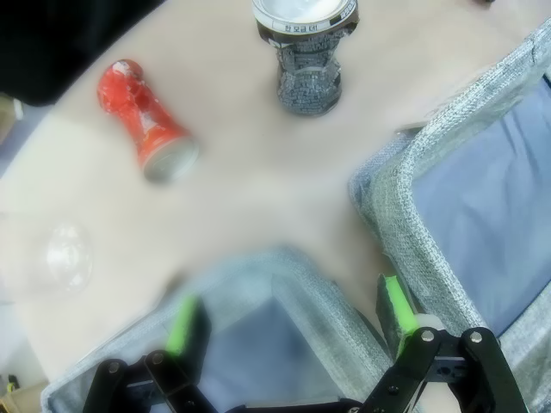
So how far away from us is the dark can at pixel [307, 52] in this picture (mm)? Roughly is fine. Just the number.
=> 165
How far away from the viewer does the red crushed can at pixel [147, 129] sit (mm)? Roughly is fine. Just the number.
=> 223
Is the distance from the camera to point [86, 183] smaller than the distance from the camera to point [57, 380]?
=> no
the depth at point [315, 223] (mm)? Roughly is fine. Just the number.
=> 246
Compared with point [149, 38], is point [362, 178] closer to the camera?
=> yes
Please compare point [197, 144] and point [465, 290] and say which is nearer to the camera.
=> point [465, 290]
